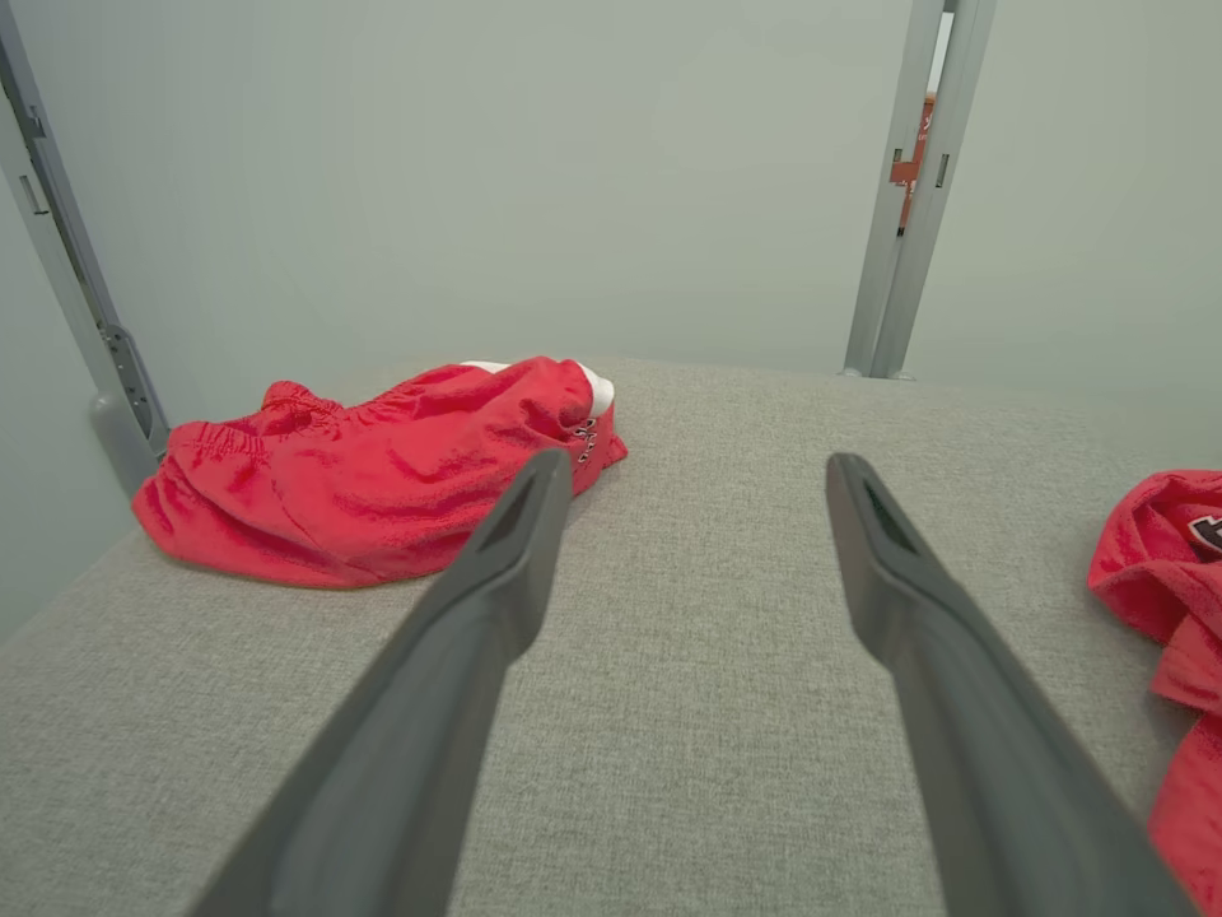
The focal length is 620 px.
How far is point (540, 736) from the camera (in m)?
0.21
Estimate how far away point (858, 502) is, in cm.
9.2
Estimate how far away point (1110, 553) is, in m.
0.27
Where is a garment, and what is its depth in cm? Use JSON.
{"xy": [307, 494], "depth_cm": 26.6}
